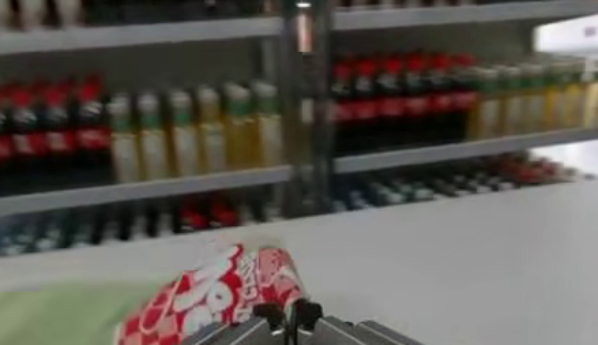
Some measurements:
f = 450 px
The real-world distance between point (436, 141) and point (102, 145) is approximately 2.9 ft.
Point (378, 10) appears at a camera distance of 3.8 ft.
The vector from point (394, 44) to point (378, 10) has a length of 1.3 ft.
